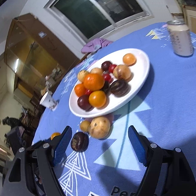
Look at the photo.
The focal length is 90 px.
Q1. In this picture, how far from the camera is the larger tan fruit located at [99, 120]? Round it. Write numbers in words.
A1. seventeen centimetres

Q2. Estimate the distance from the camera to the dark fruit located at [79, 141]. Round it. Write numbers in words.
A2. eighteen centimetres

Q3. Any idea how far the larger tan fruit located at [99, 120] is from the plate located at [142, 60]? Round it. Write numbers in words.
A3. eighteen centimetres

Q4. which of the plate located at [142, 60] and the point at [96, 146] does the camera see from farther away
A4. the plate located at [142, 60]

